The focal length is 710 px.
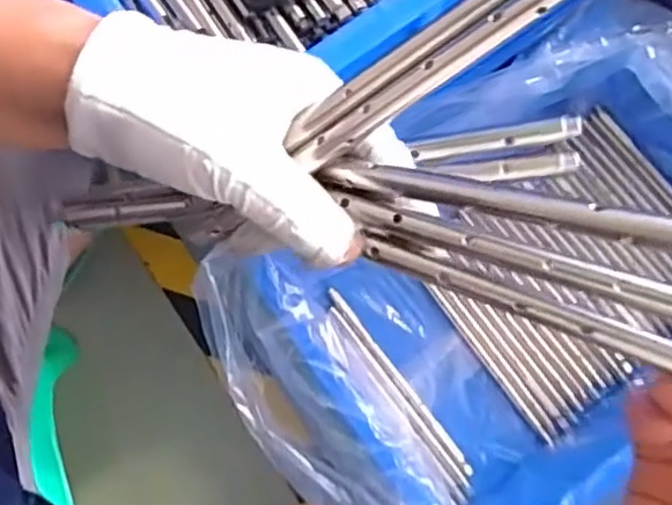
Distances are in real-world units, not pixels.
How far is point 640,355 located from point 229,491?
0.55 m

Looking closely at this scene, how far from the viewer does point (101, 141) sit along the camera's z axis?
0.766 ft

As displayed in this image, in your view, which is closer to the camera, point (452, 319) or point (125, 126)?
point (125, 126)

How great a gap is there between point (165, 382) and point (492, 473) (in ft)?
1.04

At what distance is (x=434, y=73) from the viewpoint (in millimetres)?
211

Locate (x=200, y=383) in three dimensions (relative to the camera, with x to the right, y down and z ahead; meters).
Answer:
(-0.137, 0.125, 0.722)

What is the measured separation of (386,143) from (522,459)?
53.6 centimetres

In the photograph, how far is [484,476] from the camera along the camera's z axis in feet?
2.34

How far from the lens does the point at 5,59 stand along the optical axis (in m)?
0.23

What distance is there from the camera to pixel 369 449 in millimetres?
608

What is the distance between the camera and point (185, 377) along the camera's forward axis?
0.72m

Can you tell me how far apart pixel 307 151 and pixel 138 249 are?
52.0cm

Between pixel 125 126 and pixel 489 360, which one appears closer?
pixel 125 126

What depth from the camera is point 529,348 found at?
27.98 inches

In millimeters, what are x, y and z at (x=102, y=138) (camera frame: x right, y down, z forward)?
(-80, -39, 231)

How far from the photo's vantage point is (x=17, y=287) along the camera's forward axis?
384 millimetres

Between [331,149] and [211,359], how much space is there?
1.741 ft

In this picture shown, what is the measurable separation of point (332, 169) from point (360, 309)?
1.583 feet

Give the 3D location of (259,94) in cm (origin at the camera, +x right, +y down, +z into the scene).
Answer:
(-2.7, -5.4, 23.5)

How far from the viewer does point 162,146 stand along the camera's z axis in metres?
0.22
